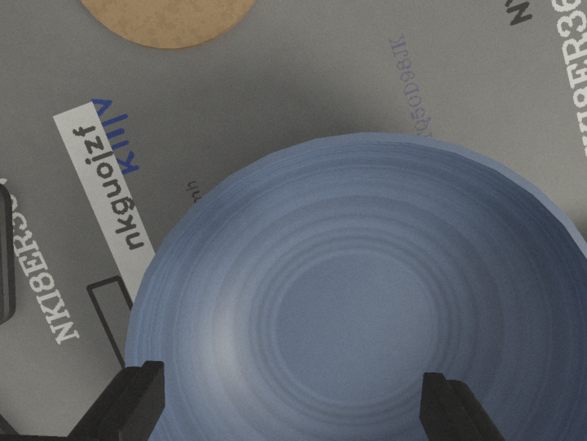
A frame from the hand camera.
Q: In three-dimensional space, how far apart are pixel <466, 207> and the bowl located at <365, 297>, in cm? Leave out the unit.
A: 6.5
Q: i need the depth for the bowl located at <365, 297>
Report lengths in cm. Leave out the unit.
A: 20.7
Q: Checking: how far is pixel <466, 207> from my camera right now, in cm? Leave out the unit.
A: 17.8
